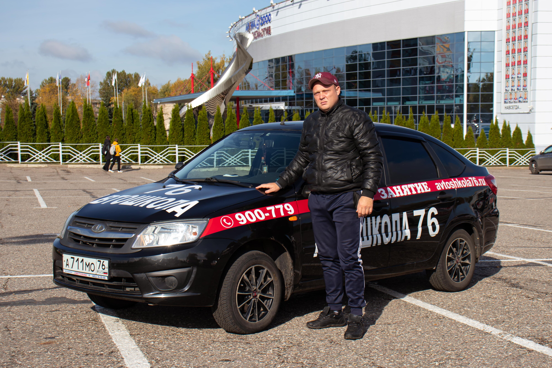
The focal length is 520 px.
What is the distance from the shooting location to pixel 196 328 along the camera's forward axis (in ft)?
13.4

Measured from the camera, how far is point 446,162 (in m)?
5.42

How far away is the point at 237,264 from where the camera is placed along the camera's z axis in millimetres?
3738

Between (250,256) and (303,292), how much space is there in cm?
70

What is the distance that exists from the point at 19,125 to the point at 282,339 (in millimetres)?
32372

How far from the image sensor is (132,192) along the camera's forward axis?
4473mm

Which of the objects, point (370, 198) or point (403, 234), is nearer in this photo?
point (370, 198)

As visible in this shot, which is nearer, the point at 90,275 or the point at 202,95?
the point at 90,275

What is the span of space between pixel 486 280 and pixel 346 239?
2.69 meters

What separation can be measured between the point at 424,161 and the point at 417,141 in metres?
0.22

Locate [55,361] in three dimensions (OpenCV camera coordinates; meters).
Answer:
(-1.42, 1.15, 3.38)

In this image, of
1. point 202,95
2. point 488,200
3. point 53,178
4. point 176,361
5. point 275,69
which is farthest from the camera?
point 275,69

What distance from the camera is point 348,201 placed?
3809 millimetres

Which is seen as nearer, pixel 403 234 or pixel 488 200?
pixel 403 234

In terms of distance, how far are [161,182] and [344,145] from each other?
75.5 inches

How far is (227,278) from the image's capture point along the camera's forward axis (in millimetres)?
3705

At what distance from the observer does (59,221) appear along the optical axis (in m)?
9.50

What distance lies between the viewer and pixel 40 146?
31.1 meters

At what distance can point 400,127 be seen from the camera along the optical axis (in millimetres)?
5289

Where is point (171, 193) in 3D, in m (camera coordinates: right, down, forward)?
(-0.85, 0.08, 4.23)

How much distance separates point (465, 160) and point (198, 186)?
3092 millimetres

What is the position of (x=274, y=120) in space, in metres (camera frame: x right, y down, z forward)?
(-0.12, -5.63, 46.38)

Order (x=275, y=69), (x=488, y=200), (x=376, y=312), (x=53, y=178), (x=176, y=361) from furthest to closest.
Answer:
(x=275, y=69) → (x=53, y=178) → (x=488, y=200) → (x=376, y=312) → (x=176, y=361)
